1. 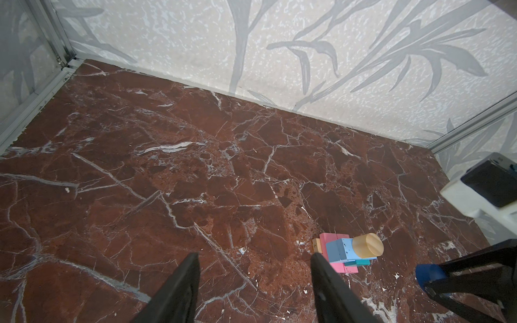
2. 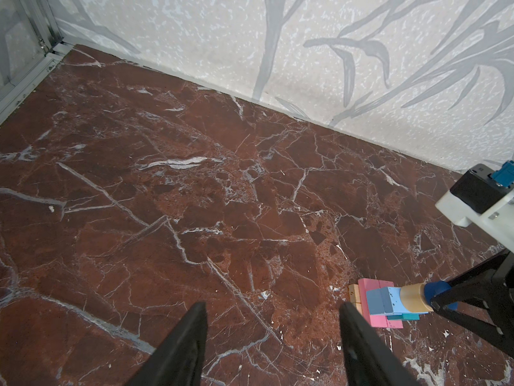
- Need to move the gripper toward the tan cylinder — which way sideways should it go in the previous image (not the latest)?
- Right
